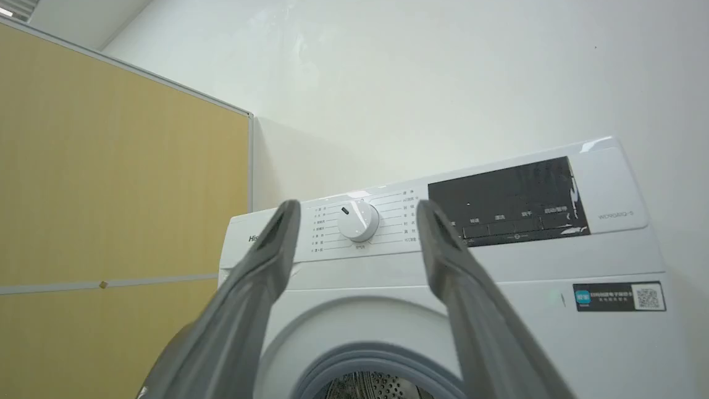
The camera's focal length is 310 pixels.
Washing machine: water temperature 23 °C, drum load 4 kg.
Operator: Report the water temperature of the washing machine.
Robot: 23 °C
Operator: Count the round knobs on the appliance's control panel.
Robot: One knob
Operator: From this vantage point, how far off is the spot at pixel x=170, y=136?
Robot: around 950 millimetres
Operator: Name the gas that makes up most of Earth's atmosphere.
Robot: Nitrogen
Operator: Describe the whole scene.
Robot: A front-loading washing machine stands against a plain wall, seen from a low angle, with a dial and a dark display on its control panel. A partition panel rises on the left, and two gripper fingers reach into the view from below.
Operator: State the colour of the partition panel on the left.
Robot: The partition panel is yellow.
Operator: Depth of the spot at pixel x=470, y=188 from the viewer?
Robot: around 351 millimetres
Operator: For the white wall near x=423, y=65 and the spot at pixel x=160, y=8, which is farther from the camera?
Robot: the spot at pixel x=160, y=8
